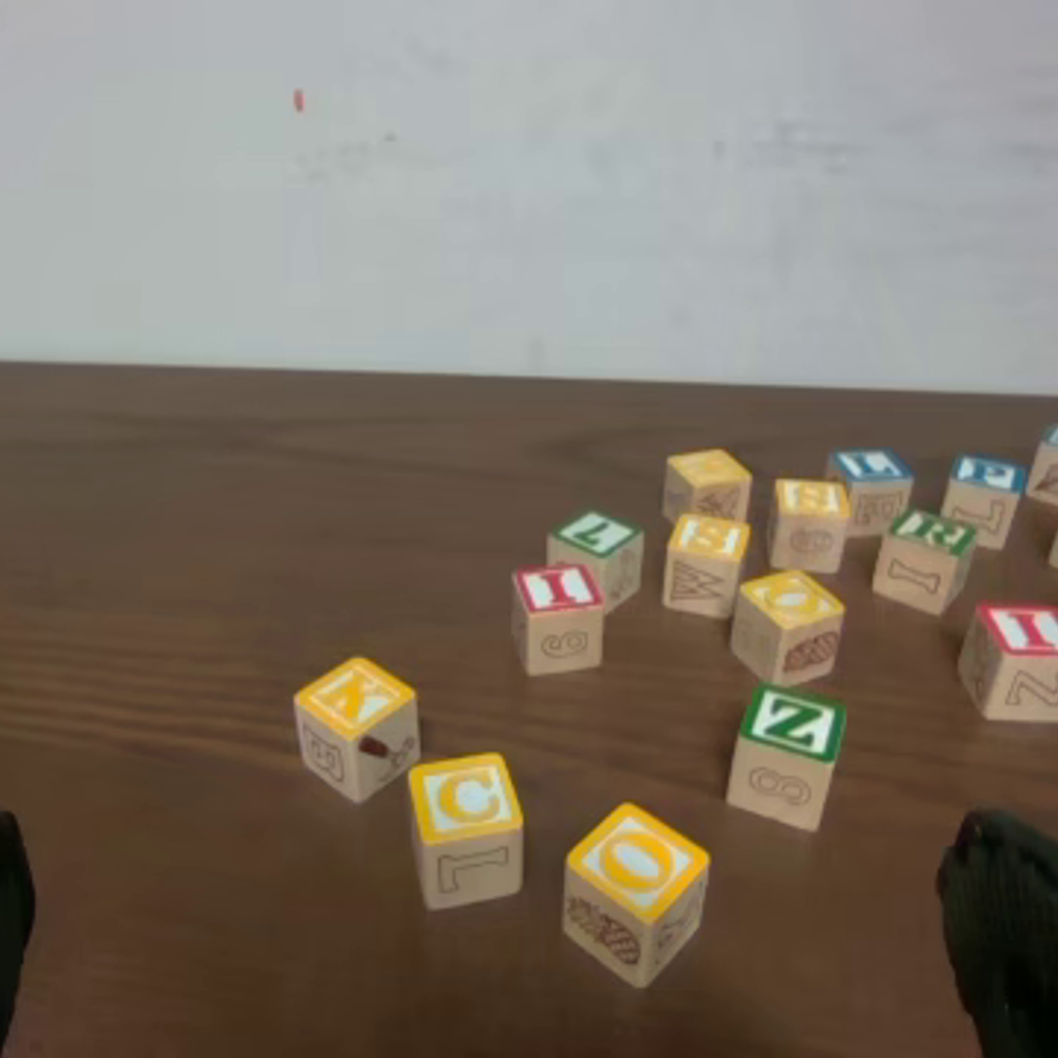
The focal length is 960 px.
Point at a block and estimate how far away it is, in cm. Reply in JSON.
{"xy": [636, 865], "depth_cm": 25.7}
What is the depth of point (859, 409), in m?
0.571
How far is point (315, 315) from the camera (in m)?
0.622
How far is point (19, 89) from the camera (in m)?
0.572
